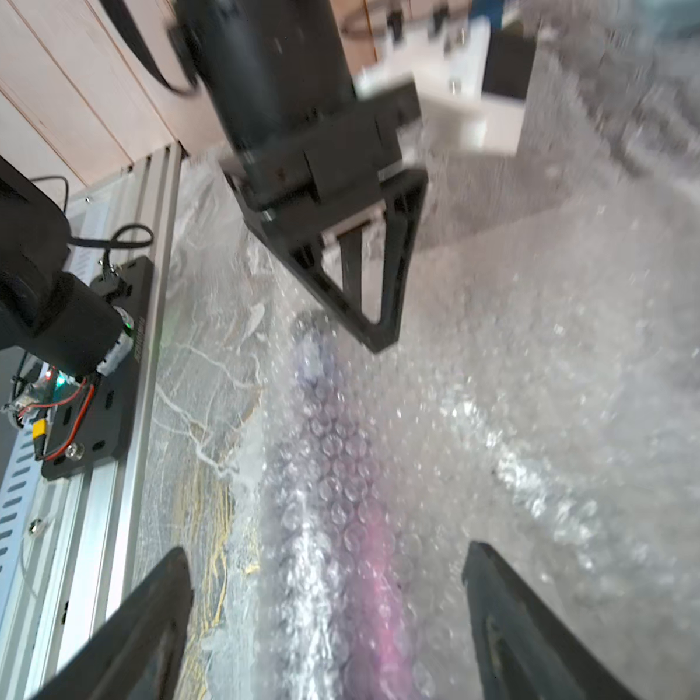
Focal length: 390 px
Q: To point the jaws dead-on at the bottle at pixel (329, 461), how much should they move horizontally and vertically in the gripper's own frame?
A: It's 0.2in left and 2.7in down.
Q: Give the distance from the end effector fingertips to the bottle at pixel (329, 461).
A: Close to 5.1in.
